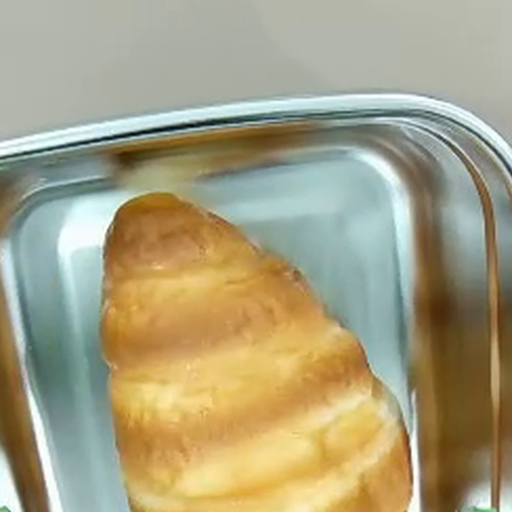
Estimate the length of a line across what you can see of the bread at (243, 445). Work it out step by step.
True size ≈ 6.3 cm
Edge pixels: (122, 464), (402, 422)
Size in the image = √((402 - 122)² + (464 - 422)²) = 283 px
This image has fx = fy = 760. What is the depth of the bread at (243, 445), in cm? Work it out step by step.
Depth = focal length × true size / size in the image = 760 × 6.3 / 283 = 16.9 cm
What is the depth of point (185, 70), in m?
0.18
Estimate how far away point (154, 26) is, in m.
0.18
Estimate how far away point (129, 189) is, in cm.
18.1
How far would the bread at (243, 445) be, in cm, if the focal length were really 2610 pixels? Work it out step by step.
Depth = focal length × true size / size in the image = 2610 × 6.3 / 283 = 58.1 cm
